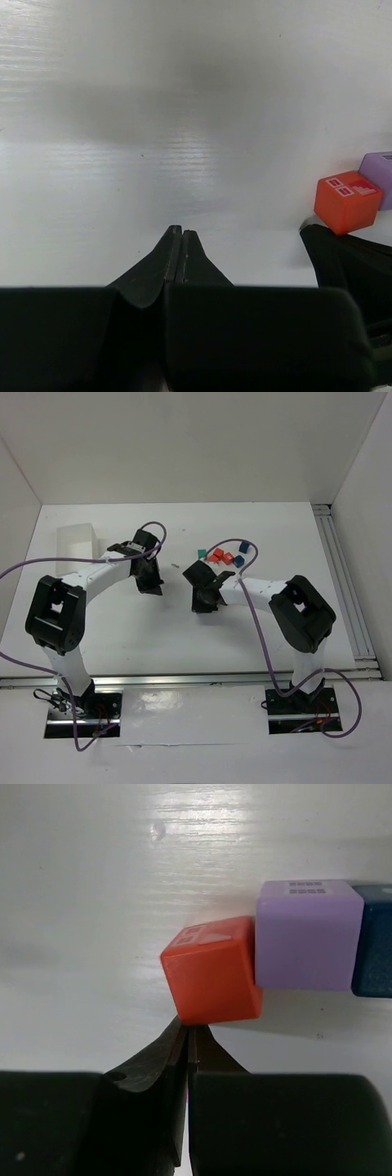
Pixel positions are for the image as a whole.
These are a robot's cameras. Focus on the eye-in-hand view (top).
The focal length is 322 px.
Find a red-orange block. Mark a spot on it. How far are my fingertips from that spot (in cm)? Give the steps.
Where the fingertips would meet: pixel (181, 235), depth ≈ 14.9 cm
Red-orange block: pixel (347, 202), depth ≈ 19.9 cm
Forward = object depth - fingertip depth = 19.9 - 14.9 = 5.0 cm
Right of the fingertips ≈ 10.1 cm
Down from the fingertips ≈ -1.5 cm
Total distance = √(forward² + right² + down²) = √(5.0² + 10.1² + (-1.5)²) = 11.4 cm
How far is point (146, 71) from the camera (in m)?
0.151
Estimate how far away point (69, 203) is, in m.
0.178
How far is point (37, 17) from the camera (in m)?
0.127
